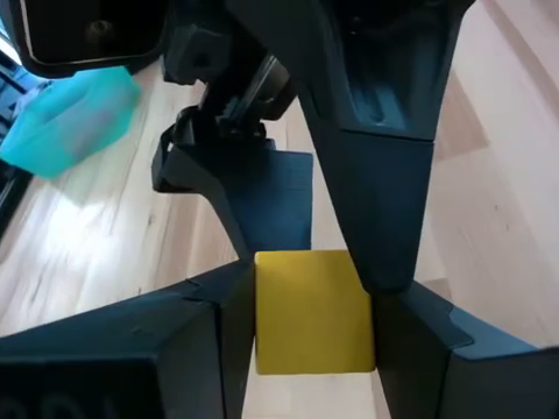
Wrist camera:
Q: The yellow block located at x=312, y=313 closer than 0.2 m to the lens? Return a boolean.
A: true
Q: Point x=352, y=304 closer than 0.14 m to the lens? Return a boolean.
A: true
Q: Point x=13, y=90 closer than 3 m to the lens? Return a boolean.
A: false
